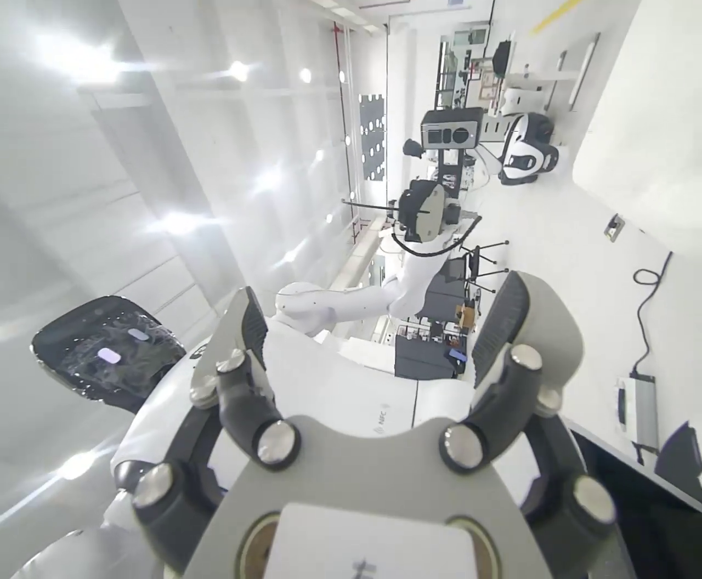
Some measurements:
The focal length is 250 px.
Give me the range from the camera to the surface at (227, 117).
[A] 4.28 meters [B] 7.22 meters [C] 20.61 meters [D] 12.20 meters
[A]
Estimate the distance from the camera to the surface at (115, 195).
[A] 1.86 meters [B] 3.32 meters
[B]
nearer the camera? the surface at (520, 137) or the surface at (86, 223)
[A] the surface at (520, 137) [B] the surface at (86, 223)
[A]
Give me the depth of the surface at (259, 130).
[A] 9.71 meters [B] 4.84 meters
[B]
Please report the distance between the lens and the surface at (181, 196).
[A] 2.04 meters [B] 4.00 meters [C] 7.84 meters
[B]
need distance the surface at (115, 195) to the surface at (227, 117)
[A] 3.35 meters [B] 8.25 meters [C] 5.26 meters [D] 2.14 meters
[D]
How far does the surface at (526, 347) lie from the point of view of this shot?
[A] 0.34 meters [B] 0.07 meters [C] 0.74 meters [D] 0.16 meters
[B]
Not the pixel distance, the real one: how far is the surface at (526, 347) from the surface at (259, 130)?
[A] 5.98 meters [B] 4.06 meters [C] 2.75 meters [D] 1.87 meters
[A]
